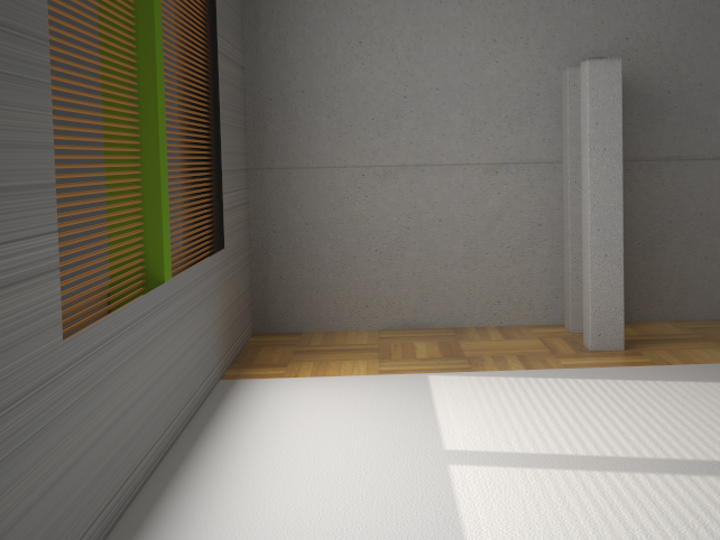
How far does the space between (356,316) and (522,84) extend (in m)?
1.89

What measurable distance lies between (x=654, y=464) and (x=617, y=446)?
0.25 m

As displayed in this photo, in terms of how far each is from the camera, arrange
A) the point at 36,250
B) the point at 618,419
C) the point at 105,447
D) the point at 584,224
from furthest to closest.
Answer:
the point at 584,224, the point at 618,419, the point at 105,447, the point at 36,250

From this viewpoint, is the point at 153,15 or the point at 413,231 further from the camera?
the point at 413,231

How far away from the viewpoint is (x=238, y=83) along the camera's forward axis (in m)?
6.16

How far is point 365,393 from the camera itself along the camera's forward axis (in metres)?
4.86

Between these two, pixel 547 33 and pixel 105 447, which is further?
pixel 547 33

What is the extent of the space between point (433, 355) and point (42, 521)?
3390 mm

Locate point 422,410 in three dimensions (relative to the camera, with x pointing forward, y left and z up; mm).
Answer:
(4494, -283, -633)

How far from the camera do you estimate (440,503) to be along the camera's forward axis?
10.8ft

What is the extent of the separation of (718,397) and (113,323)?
2790mm

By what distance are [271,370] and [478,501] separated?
2.37m

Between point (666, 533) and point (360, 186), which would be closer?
point (666, 533)

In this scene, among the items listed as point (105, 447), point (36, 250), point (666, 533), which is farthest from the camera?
point (105, 447)

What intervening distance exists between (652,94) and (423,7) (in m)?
1.63

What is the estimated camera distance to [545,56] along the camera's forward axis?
21.1 ft

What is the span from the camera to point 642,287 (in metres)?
6.58

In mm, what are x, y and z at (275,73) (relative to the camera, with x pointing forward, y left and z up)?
(6464, 550, 1283)

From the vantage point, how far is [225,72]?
5667mm

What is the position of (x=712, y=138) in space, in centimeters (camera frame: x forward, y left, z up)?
(646, -236, 88)

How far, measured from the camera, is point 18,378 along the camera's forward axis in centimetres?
240

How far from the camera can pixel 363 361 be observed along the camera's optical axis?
5.63 m

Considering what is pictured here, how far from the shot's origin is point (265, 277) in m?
6.62
